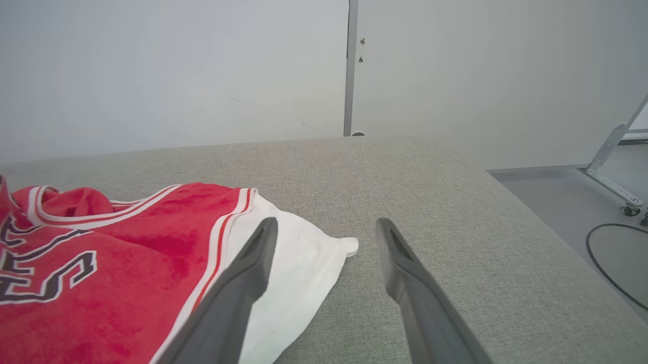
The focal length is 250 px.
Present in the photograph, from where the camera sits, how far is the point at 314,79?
0.538 metres

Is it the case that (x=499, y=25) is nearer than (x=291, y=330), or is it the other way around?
(x=291, y=330)

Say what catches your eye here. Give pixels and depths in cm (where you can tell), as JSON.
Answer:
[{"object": "pale wall", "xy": [177, 76], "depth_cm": 49.5}, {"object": "garment", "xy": [126, 263], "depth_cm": 18.4}, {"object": "cable", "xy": [597, 264]}]

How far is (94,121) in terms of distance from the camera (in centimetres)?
51.6

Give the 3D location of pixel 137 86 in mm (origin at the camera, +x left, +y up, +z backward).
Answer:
(374, 193, -493)

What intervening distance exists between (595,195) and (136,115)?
1355mm

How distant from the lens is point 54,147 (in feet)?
1.741

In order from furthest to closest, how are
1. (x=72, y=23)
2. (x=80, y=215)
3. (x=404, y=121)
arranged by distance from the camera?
1. (x=404, y=121)
2. (x=72, y=23)
3. (x=80, y=215)

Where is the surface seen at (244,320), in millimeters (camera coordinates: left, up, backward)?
(23, -42, -74)

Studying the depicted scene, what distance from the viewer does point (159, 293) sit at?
17.3 cm

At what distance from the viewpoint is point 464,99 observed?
26.79 inches

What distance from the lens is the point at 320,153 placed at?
0.368 m

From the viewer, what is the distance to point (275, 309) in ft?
0.557

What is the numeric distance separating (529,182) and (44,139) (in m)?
1.389

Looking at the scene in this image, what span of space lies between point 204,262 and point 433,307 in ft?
0.581

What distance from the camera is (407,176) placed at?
31.8 cm

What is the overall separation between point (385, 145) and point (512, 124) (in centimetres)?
59.0

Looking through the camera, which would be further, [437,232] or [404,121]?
[404,121]
